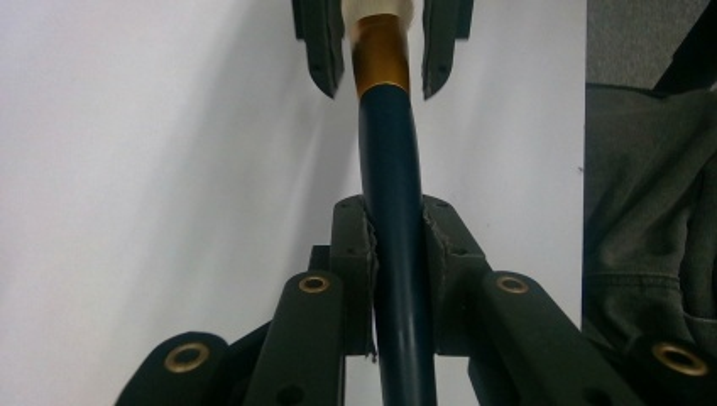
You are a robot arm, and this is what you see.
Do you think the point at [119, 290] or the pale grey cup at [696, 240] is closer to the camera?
no pale grey cup visible
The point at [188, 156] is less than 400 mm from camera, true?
yes
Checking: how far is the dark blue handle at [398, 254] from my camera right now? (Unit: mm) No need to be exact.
87
